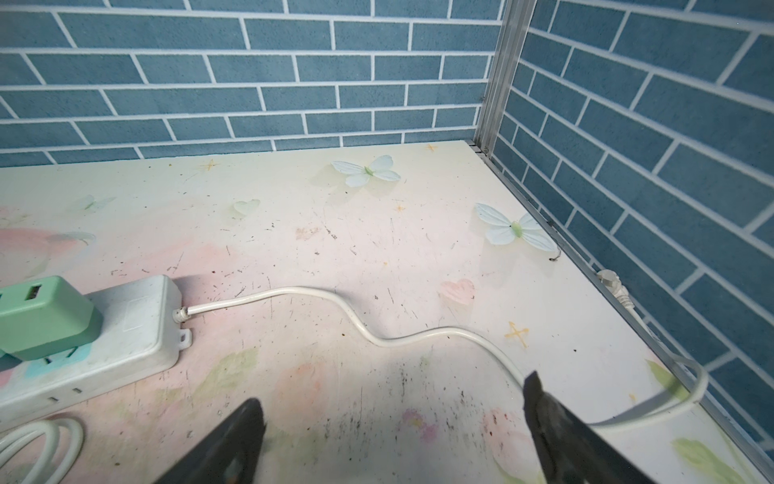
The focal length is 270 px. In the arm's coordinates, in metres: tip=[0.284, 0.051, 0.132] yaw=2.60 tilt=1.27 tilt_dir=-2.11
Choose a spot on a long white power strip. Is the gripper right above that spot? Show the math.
Long white power strip: pixel (141, 341)
Where the gripper would land: (389, 479)
Error right in the image ≈ -0.187 m
Error up in the image ≈ 0.073 m
Image right, in the arm's axes = (cos(yaw), sin(yaw)) = (cos(2.60), sin(2.60)) = (-0.857, 0.516)
Image up, in the arm's axes = (-sin(yaw), cos(yaw)) = (-0.516, -0.857)
Move = error right × image right + error up × image up = -0.187 × (-0.857, 0.516) + 0.073 × (-0.516, -0.857) = (0.123, -0.159) m
Goal = tip + move = (0.284, 0.051) + (0.123, -0.159) = (0.407, -0.108) m
Distance to move = √(0.123² + (-0.159)²) = 0.201 m
Lined up (within 0.02 m)? 0.201 ≥ 0.02, so no
